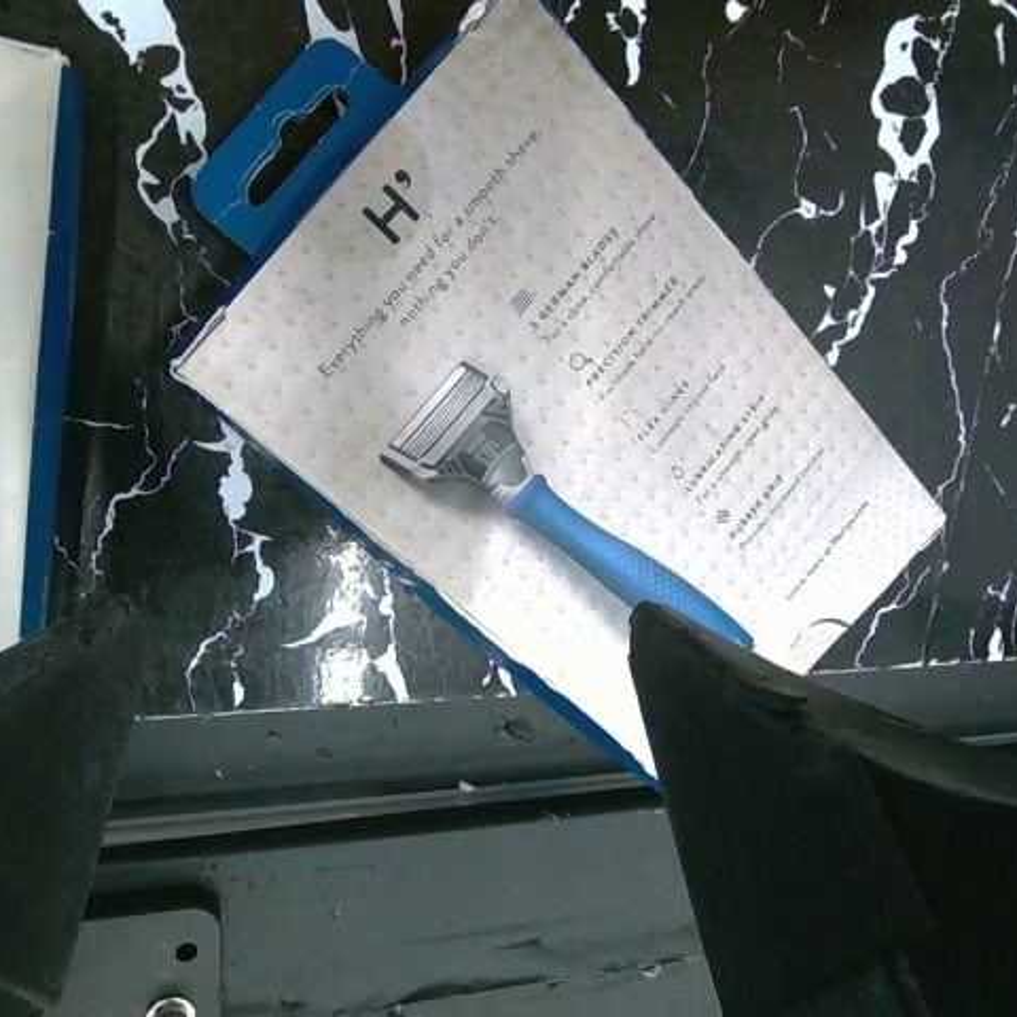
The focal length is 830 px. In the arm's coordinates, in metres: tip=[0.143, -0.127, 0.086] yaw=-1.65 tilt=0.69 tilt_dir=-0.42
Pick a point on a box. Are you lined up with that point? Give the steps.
Box: pixel (511, 232)
Where the gripper would land if lowered straight down: (319, 524)
Error right in the picture ≈ 0.038 m
Error up in the picture ≈ 0.073 m
Picture right, in the arm's axes = (cos(yaw), sin(yaw)) = (cos(-1.65), sin(-1.65)) = (-0.079, -0.997)
Picture up, in the arm's axes = (-sin(yaw), cos(yaw)) = (0.997, -0.079)
Move = error right × picture right + error up × picture up = 0.038 × (-0.079, -0.997) + 0.073 × (0.997, -0.079) = (0.070, -0.044) m
New position = tip + move = (0.143, -0.127) + (0.070, -0.044) = (0.213, -0.171) m
Distance to move = √(0.070² + (-0.044)²) = 0.083 m
Lined up (within 0.02 m)? 0.083 ≥ 0.02, so no
